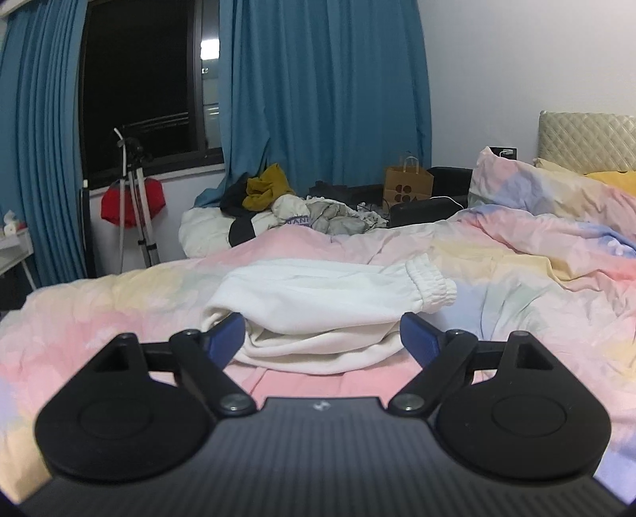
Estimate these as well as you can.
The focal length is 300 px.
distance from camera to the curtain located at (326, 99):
153 centimeters
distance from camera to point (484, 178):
104 centimeters
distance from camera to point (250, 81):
134 centimeters
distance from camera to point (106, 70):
121 centimeters
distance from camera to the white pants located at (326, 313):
36 centimeters
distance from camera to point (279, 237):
73 centimeters
